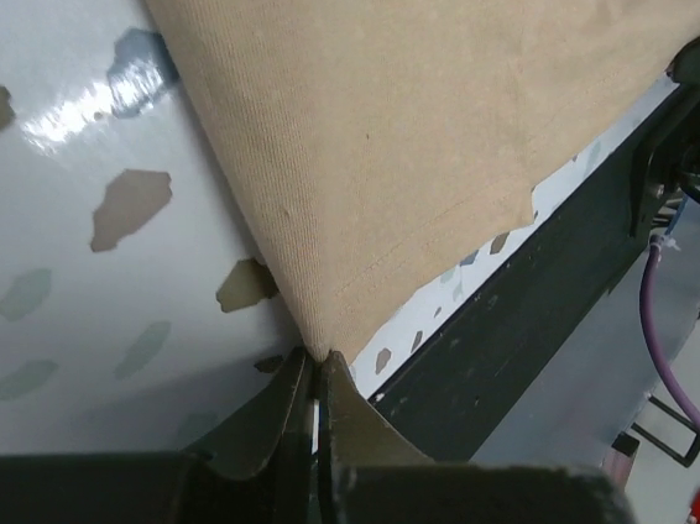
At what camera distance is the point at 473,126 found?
0.160m

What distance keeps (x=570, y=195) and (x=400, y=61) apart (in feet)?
0.539

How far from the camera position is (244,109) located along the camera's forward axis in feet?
0.325

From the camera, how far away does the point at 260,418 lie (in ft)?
0.289

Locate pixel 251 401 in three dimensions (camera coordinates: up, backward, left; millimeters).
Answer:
(-28, -97, 20)

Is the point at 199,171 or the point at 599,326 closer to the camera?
the point at 199,171

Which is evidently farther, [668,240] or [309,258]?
[668,240]

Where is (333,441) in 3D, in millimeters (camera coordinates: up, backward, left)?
(-29, -77, 3)

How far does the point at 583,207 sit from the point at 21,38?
26.7cm

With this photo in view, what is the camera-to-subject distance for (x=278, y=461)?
0.069 meters

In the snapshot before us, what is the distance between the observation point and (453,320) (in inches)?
8.31

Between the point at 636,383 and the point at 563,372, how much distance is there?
0.323m

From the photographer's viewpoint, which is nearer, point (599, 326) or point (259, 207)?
point (259, 207)

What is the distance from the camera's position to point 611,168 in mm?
282

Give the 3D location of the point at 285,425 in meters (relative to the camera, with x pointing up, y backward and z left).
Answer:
(-0.030, -0.086, 0.012)

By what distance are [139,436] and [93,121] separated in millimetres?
76

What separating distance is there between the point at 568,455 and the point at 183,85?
496 mm

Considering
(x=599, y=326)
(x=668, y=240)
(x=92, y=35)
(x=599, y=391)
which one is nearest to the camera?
(x=92, y=35)

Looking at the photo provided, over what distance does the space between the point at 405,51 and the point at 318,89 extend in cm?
3.5

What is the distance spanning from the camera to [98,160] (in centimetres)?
9.1

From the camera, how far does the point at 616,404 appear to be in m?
0.551

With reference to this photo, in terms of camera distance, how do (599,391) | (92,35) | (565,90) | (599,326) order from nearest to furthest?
(92,35)
(565,90)
(599,326)
(599,391)

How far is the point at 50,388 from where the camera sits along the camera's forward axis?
9.9cm
